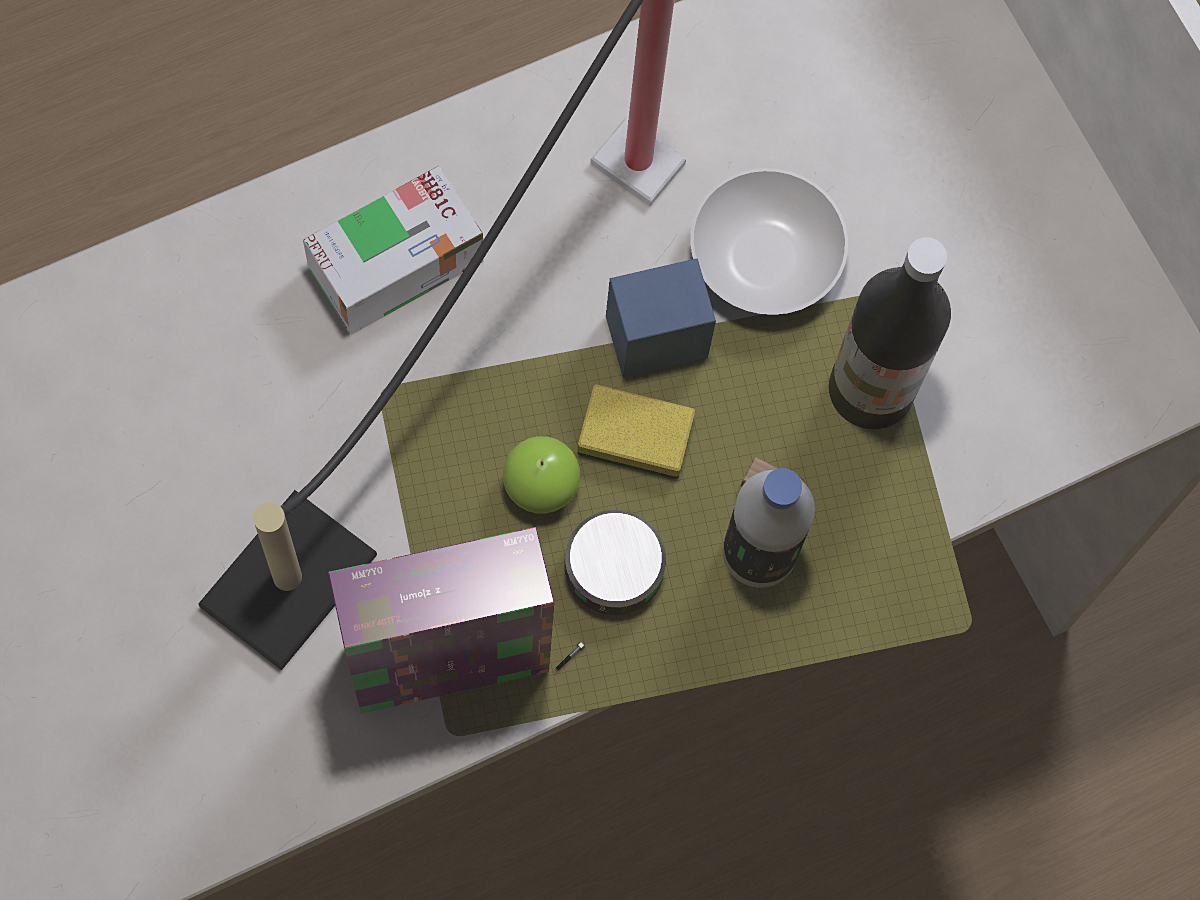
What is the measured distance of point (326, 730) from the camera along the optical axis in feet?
6.774

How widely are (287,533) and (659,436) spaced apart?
35.3 cm

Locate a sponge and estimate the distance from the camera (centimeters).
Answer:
[635,431], 212.9 centimeters

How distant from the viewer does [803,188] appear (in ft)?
7.216

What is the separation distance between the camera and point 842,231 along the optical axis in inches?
85.85

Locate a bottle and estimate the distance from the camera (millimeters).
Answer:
[768,527], 1979 millimeters

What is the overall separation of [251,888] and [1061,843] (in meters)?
0.933

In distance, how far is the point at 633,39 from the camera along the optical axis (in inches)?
89.57

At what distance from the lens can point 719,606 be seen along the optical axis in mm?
2110

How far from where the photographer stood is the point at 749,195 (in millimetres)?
2210

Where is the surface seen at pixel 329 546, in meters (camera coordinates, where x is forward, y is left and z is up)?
(2.099, 0.229, -0.082)

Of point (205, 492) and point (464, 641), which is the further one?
point (205, 492)

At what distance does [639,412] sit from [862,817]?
0.914 meters

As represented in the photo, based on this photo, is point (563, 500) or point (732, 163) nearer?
point (563, 500)

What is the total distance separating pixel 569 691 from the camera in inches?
81.98

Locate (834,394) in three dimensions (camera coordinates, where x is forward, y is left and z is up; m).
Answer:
(2.153, -0.203, 0.048)

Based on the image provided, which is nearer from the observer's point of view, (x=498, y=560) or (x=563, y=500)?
(x=498, y=560)

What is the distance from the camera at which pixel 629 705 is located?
290.9 cm

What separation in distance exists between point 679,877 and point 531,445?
3.008ft
